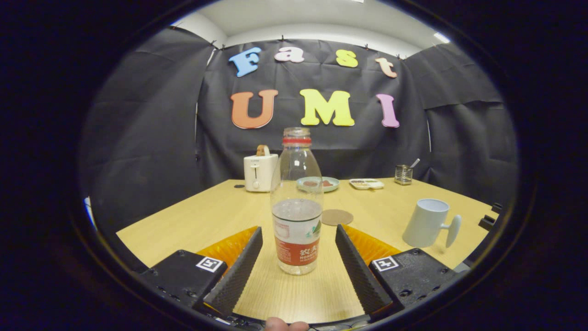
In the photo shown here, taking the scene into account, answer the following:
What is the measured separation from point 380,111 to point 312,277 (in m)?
1.079

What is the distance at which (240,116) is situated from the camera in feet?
2.753

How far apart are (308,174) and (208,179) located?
0.954m

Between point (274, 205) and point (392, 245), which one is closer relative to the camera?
point (274, 205)

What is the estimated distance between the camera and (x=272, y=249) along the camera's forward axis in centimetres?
23.7

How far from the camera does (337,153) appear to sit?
87.3cm

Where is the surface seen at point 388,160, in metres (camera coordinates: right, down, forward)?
(0.622, -0.053, 0.879)

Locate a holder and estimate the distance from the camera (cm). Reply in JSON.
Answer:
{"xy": [403, 174], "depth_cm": 63.4}

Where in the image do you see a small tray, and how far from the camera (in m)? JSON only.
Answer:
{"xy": [366, 184], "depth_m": 0.648}

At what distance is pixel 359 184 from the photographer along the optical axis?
661 mm

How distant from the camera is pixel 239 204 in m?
0.483

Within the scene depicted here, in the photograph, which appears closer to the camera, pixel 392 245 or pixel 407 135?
pixel 392 245

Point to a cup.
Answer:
[428, 222]

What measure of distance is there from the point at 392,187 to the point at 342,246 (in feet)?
2.190

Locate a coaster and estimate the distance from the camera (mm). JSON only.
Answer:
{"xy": [337, 217], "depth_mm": 385}

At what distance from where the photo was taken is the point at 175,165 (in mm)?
636

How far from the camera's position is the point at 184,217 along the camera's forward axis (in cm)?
31.5

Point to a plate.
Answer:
[328, 183]

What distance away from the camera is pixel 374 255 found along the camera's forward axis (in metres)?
0.078

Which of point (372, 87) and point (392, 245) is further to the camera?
point (372, 87)

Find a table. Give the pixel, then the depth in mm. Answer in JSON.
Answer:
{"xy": [193, 220], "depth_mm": 305}

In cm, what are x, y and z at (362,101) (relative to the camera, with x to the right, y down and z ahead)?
(43.7, -51.7, 84.6)

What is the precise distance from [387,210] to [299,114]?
760 mm
